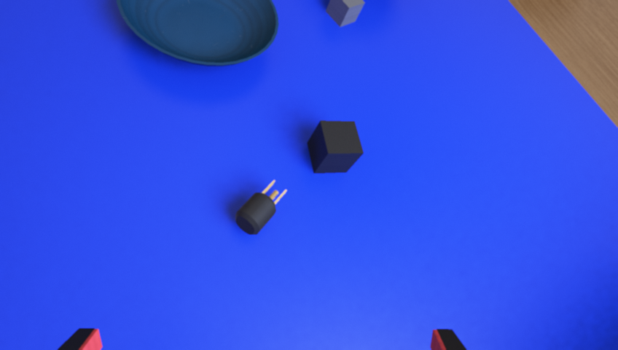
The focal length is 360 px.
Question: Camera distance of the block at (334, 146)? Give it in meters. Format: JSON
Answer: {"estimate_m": 0.314}

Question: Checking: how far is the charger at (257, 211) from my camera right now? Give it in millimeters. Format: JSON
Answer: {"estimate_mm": 274}

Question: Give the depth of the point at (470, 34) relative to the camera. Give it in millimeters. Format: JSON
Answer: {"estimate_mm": 543}

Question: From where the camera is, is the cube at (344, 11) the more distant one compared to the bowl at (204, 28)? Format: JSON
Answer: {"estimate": true}

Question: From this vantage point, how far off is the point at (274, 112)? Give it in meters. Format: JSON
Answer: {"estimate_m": 0.360}

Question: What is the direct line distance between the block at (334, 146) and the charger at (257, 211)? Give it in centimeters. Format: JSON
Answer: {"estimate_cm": 9.1}

